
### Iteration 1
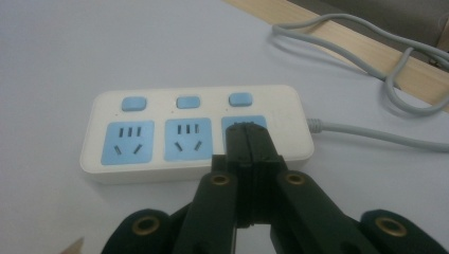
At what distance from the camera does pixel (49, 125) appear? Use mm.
201 millimetres.
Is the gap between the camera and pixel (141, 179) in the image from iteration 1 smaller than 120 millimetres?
Nope.
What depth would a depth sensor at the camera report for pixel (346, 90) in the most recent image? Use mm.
242 millimetres.

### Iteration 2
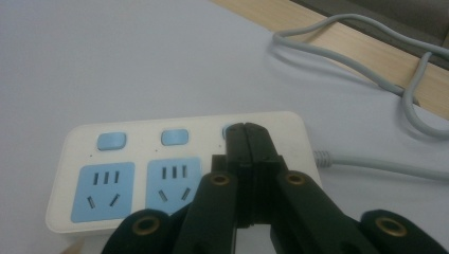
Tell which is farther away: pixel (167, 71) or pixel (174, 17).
Pixel (174, 17).
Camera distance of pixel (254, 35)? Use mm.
255 millimetres.
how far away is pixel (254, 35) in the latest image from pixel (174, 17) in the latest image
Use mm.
96 millimetres.
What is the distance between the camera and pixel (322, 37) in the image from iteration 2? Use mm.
288 millimetres.
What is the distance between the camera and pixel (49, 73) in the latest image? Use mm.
220 millimetres.
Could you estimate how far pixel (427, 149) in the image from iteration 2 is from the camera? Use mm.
194 millimetres.
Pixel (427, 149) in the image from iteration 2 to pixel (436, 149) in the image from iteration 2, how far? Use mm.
8 millimetres.
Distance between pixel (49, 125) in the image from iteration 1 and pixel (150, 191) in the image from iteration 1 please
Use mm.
112 millimetres.
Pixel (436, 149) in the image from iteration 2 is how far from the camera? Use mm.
195 millimetres.
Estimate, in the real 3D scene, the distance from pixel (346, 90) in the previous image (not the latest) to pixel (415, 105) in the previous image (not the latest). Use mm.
72 millimetres.
